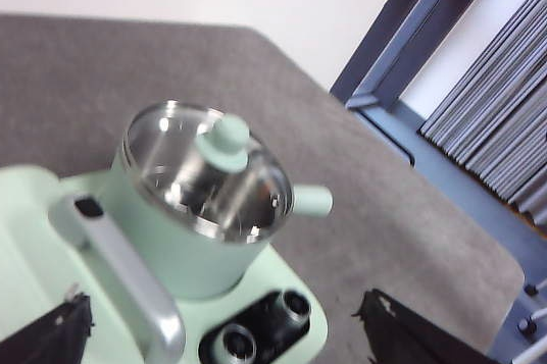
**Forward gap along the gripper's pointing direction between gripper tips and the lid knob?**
25.6 cm

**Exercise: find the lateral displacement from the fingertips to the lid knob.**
left by 0.6 cm

